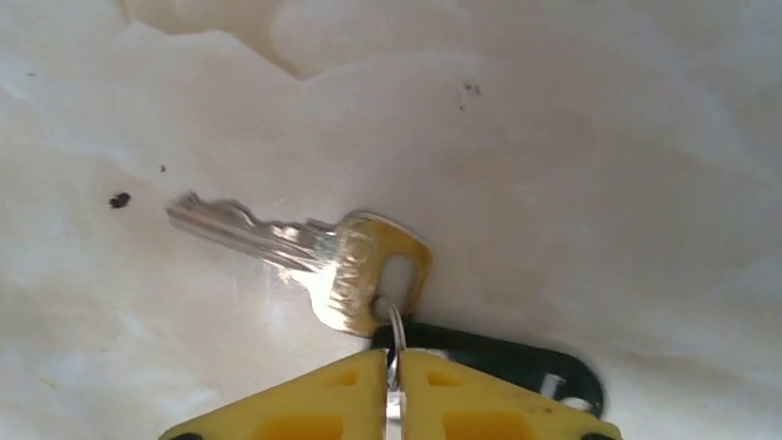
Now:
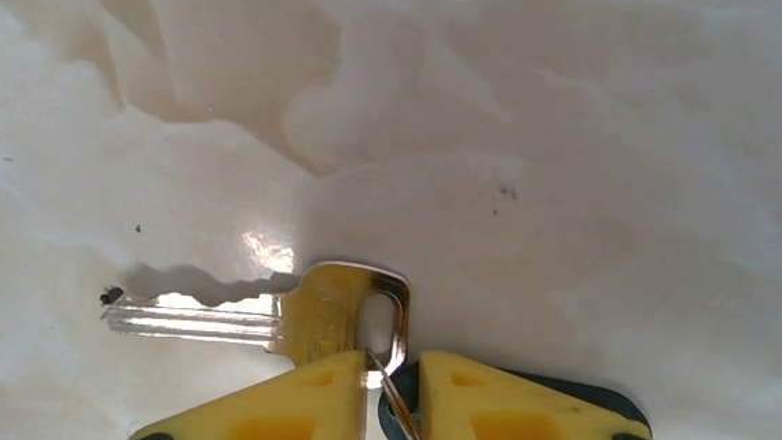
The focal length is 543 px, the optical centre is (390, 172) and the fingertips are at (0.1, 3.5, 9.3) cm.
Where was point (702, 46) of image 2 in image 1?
out of view
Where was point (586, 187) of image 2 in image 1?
[544, 81]
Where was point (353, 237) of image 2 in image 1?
[333, 136]
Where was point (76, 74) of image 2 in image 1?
out of view
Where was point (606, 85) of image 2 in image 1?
out of view
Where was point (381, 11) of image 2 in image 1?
out of view
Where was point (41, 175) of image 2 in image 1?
[59, 88]
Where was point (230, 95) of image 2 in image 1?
[222, 7]
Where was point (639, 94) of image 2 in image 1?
out of view
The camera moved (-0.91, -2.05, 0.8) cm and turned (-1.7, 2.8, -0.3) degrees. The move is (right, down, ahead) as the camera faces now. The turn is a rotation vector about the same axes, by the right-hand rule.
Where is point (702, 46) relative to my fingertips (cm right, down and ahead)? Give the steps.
Same point in image 1: out of view, so can't triangulate
Depth ≈ 7.8 cm
Right of the camera = (x - centre x) × depth / focal length = (702 - 390) × 7.8 / 543 = 4.5 cm
Down from the camera = (y - centre y) × depth / focal length = (46 - 172) × 7.8 / 543 = -1.8 cm
Offset = (right, down, depth) - fingertips = (4.5, -1.8, 7.8) - (0.1, 3.5, 9.3) = (4.4, -5.3, -1.5) cm
Between the fingers? no
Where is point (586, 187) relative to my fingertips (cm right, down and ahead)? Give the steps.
Same point in image 1: (544, 81)
Lens distortion: small
Corrected for the turn = (544, 81) rotated by (1.7, -2.8, 0.3) degrees = (517, 66)
Shift in y = 66 - 187 = -121 px
Pixels from centre = 66 - 172 = -106 px
Depth = (focal length × move down - pixels from centre × move ahead) / shift = (543 × (-2.05) - (-106) × 0.8) / (-121) = (-1113.15 - (-84.8)) / (-121) = -1028.35 / (-121) = 8.5 cm
Right of the camera = (x - centre x) × depth / focal length = (586 - 390) × 8.5 / 543 = 3.1 cm
Down from the camera = (y - centre y) × depth / focal length = (187 - 172) × 8.5 / 543 = 0.2 cm
Offset = (right, down, depth) - fingertips = (3.1, 0.2, 8.5) - (0.1, 3.5, 9.3) = (3.0, -3.3, -0.8) cm
Between the fingers? no
